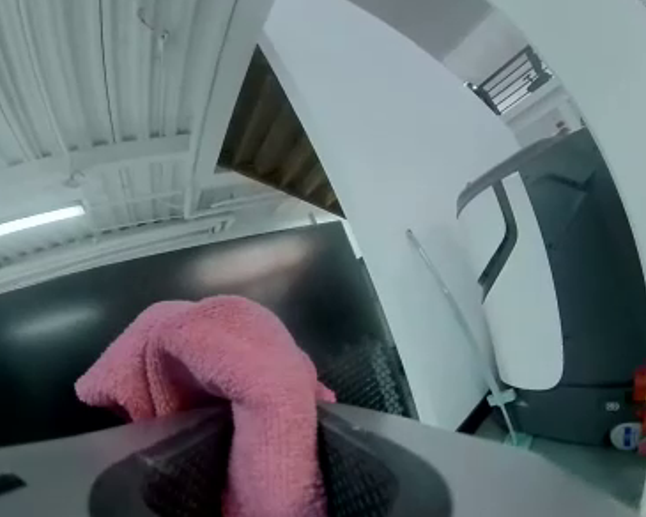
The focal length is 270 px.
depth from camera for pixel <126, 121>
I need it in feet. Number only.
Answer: 5.3
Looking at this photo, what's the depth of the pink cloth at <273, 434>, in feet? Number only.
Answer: 0.2
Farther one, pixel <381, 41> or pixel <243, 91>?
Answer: pixel <381, 41>
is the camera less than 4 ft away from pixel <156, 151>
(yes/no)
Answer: no
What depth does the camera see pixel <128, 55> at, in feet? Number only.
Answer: 3.8
